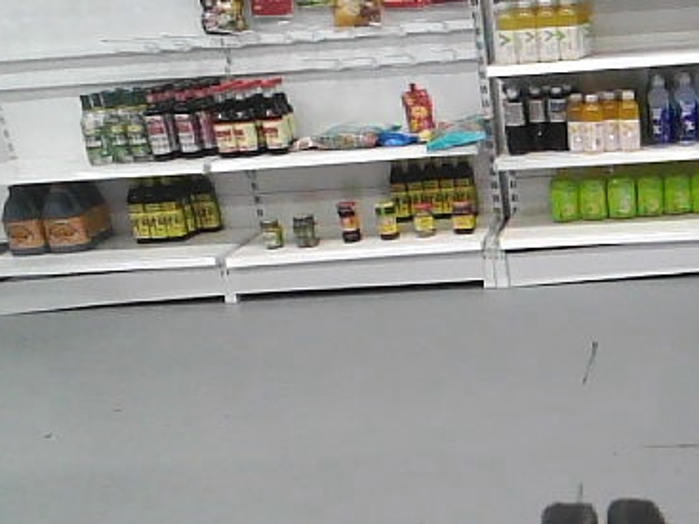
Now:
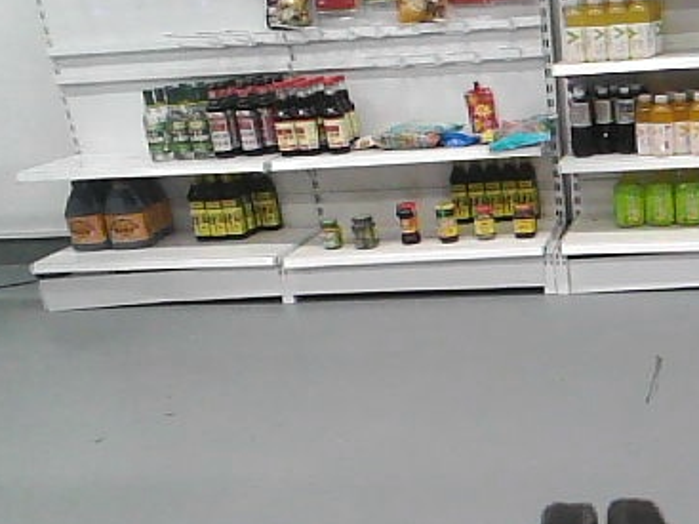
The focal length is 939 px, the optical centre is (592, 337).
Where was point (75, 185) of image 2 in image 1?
[12, 190]
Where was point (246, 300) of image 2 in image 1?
[188, 300]
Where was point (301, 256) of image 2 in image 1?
[243, 255]
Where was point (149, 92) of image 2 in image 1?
[86, 97]
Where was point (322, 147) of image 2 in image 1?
[261, 149]
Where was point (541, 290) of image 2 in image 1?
[481, 284]
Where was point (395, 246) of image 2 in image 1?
[336, 244]
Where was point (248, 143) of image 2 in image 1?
[187, 146]
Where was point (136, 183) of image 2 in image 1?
[74, 187]
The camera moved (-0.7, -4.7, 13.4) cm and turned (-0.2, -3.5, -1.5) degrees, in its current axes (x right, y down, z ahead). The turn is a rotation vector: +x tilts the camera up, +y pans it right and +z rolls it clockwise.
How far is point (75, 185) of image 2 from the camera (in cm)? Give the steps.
In image 1: (12, 190)
Lens distortion: too large to triangulate
Depth by eye ≈ 337.2 cm
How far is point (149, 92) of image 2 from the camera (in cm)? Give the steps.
In image 1: (86, 97)
Lens distortion: too large to triangulate
Depth by eye ≈ 325.4 cm
